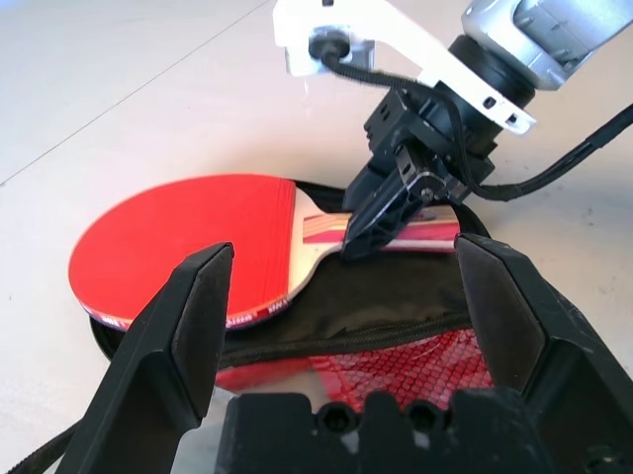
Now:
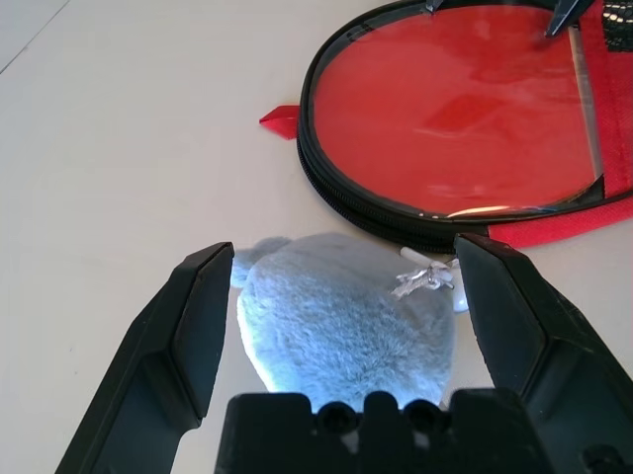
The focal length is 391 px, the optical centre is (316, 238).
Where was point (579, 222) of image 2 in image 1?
hidden
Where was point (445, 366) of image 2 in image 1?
out of view
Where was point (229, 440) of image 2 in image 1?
on the gripper
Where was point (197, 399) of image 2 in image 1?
on the gripper
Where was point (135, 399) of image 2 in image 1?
on the gripper
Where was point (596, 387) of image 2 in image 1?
on the gripper
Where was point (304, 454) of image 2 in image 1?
on the gripper
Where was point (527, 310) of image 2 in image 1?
on the gripper
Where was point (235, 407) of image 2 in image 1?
on the gripper
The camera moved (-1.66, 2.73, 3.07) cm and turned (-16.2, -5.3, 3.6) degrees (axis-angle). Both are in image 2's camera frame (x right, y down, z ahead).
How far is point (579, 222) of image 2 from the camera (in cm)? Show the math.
Match in image 1: hidden, so can't triangulate
Estimated depth ≈ 18.1 cm
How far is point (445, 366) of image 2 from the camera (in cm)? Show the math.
Match in image 1: out of view, so can't triangulate
Estimated depth ≈ 14.1 cm
